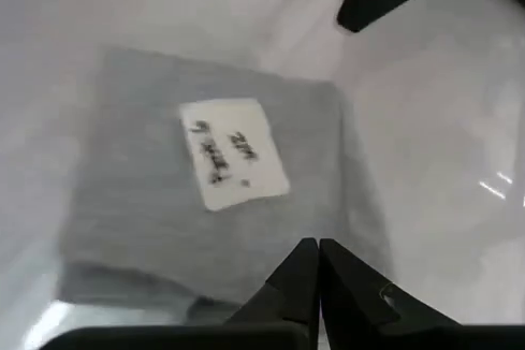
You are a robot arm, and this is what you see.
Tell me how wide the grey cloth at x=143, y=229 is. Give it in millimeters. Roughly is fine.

147 mm.

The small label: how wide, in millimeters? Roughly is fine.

43 mm.

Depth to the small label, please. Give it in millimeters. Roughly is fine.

175 mm.

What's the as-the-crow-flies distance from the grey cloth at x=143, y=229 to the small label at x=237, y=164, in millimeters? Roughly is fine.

55 mm.

